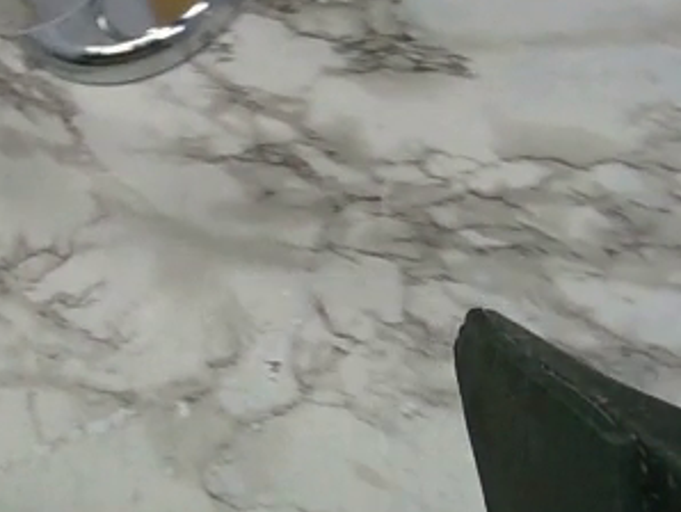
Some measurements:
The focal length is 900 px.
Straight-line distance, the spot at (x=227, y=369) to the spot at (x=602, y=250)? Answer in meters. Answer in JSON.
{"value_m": 0.174}
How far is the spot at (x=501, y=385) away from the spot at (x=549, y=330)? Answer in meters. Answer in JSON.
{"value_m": 0.279}
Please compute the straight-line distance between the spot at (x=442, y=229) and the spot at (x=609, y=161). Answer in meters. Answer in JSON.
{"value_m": 0.080}
